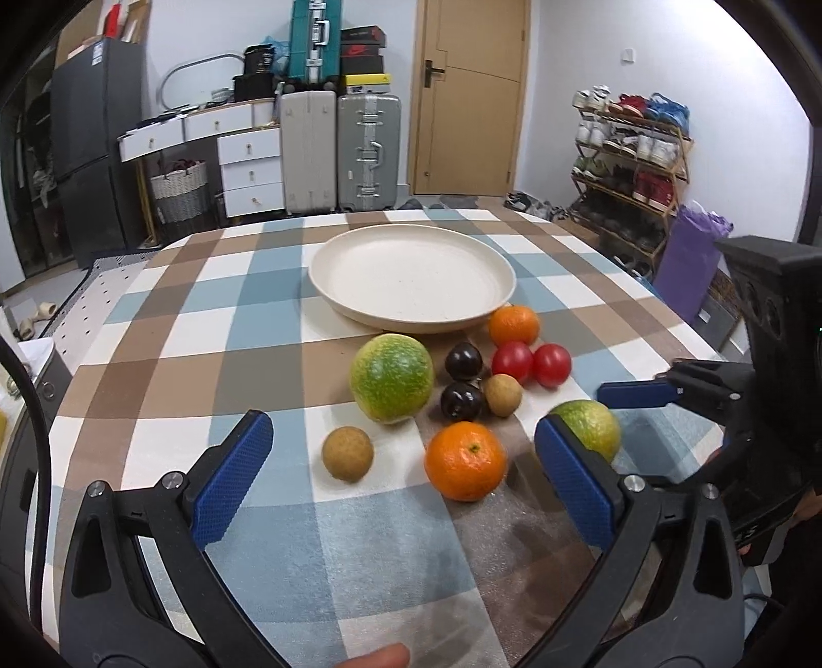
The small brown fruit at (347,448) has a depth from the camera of 0.15 meters.
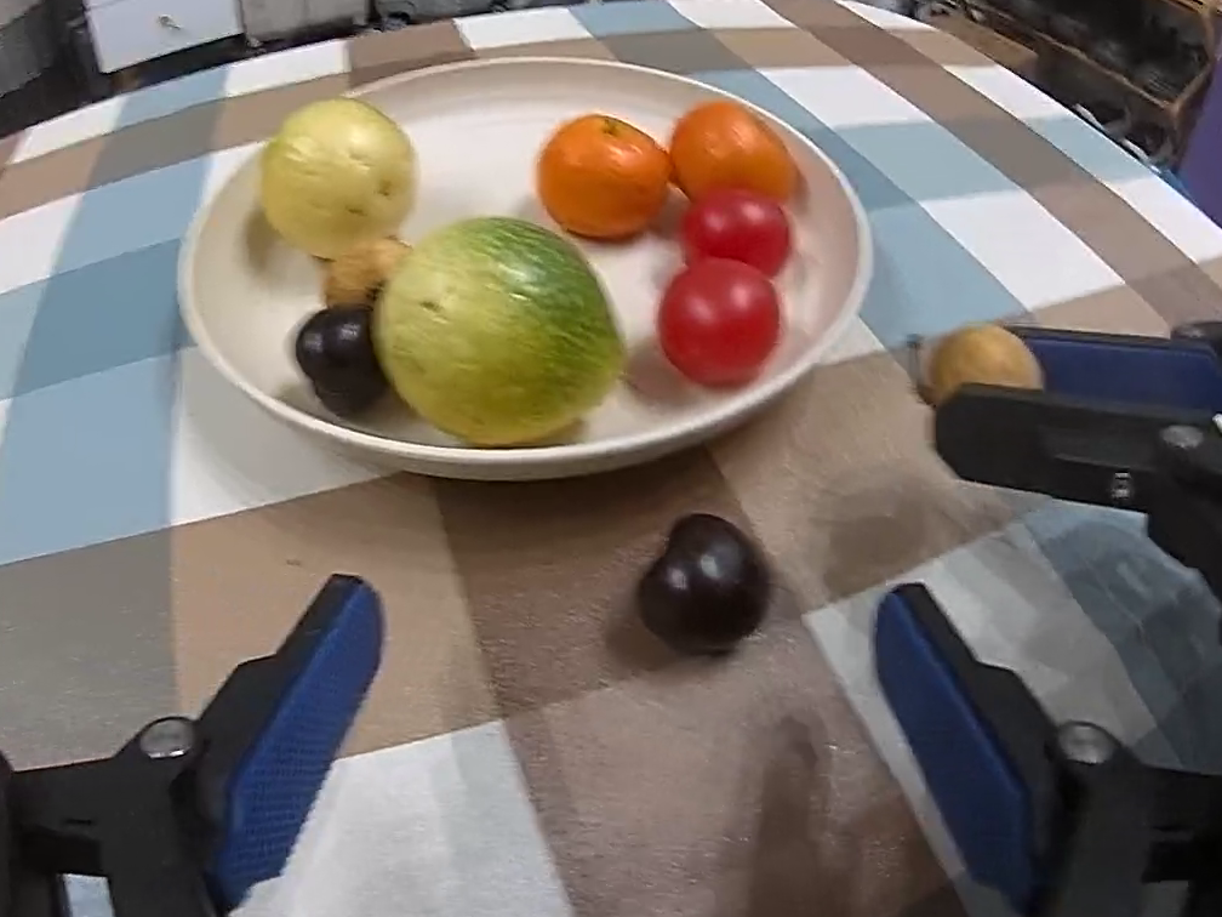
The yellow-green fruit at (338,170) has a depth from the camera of 0.20 meters.
